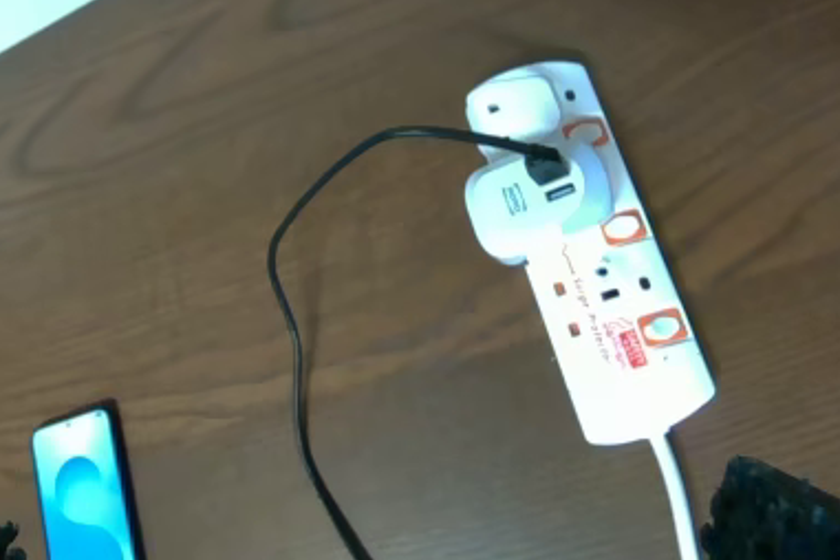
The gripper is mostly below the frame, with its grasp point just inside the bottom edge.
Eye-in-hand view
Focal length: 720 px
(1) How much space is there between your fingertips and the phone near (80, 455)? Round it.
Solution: 17 inches.
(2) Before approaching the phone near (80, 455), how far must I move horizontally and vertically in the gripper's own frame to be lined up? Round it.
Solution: Left 7 inches / down 10 inches.
